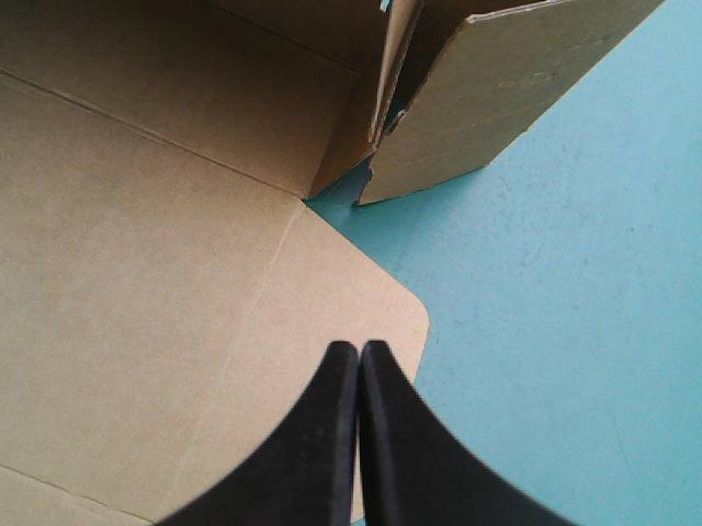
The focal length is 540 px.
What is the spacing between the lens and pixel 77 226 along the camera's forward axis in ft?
0.923

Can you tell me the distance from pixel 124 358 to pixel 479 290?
0.651ft

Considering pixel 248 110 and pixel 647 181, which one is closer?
pixel 248 110

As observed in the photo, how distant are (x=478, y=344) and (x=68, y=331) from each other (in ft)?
0.713

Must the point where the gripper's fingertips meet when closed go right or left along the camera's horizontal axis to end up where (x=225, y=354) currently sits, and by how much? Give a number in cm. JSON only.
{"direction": "left", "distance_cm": 6.6}

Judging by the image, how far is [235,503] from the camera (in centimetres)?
6.3

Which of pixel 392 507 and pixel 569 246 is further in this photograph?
pixel 569 246

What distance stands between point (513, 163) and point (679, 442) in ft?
0.634

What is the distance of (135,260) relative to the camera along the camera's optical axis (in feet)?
0.930

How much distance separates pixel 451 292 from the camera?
320mm

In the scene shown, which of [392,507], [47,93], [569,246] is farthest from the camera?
[569,246]

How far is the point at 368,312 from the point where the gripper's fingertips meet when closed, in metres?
0.183

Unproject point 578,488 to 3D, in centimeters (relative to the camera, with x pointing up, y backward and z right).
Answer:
(-13.8, -30.2, 12.6)

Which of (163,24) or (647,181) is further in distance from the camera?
(647,181)

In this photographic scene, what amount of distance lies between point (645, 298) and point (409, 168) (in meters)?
0.184

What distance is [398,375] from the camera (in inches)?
3.99

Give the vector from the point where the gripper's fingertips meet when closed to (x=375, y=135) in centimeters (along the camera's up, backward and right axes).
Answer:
(7.6, -11.1, 1.0)

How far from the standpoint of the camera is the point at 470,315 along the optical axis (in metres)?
0.318

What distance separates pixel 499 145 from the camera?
307mm

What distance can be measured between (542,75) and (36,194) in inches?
9.94

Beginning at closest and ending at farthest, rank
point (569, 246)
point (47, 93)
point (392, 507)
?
point (392, 507) < point (47, 93) < point (569, 246)

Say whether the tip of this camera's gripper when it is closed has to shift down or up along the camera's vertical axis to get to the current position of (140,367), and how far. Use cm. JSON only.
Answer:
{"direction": "down", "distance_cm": 3.2}

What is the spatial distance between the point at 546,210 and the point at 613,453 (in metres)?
0.147

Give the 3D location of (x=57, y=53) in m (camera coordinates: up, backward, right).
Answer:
(0.103, -0.306, -0.163)

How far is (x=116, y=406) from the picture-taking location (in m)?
0.262

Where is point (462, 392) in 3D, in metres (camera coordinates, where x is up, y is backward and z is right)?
(-0.087, -0.303, 0.063)

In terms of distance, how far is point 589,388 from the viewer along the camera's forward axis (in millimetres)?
320
